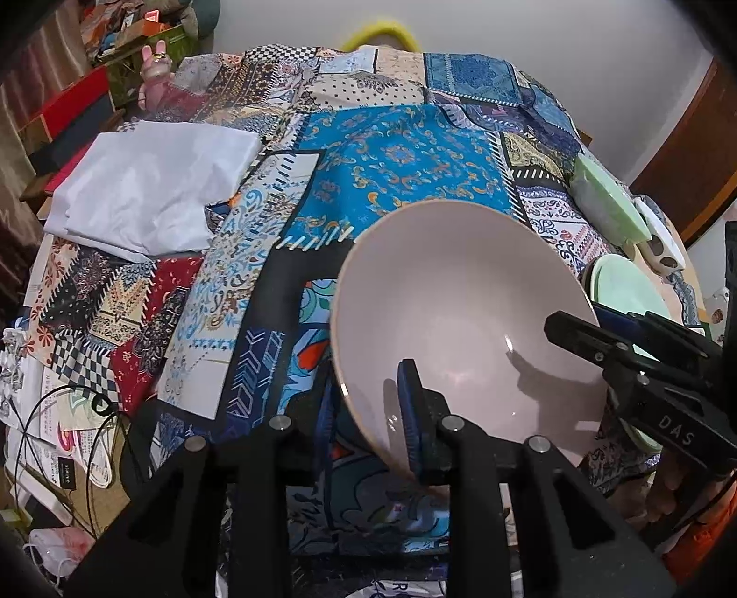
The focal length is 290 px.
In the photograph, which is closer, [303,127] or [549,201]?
[549,201]

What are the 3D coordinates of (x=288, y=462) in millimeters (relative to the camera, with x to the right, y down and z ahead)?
(-21, 43, 66)

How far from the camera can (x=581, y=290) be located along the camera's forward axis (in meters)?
0.144

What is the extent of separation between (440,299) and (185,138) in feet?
1.675

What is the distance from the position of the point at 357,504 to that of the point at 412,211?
0.503ft

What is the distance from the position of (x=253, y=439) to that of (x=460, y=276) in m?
0.138

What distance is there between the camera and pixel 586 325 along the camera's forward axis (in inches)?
4.52

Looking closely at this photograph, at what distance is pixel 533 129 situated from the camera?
39.6 centimetres

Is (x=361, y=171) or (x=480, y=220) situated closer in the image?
(x=480, y=220)

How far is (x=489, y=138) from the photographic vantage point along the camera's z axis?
31.1 centimetres

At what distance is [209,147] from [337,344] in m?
0.468

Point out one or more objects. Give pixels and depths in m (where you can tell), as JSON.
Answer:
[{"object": "green bowl", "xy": [608, 201], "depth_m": 0.213}, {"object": "white spotted bowl", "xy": [659, 238]}, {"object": "folded white cloth", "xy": [145, 191], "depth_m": 0.355}, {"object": "wide pink bowl", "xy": [463, 313], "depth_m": 0.163}, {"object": "pale green plate", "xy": [622, 289]}]

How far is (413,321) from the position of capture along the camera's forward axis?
150 mm

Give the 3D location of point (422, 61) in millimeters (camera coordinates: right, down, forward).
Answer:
(149, -657, 580)

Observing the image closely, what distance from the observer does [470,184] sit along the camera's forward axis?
25.5cm

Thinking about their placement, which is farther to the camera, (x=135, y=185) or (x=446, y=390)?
(x=135, y=185)

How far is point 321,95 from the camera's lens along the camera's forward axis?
0.408m

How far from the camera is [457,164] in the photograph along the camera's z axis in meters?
0.268
